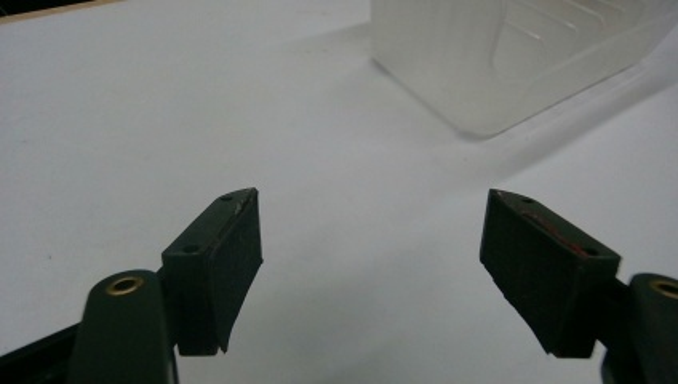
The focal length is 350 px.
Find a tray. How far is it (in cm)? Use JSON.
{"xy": [494, 72], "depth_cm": 18.5}
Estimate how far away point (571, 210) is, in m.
0.198
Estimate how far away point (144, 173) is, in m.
0.209
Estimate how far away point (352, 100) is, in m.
0.256
